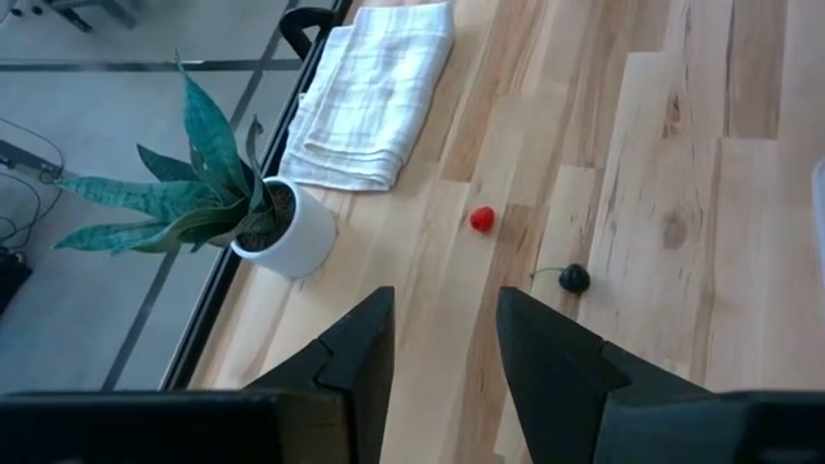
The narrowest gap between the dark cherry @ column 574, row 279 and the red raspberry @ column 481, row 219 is 0.09 m.
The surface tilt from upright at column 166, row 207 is 43°.
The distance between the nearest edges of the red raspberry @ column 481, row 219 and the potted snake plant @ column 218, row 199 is 0.15 m.
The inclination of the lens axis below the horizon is 59°.
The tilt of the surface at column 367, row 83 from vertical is 86°.
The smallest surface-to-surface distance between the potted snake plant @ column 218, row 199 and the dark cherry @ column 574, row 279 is 0.24 m.
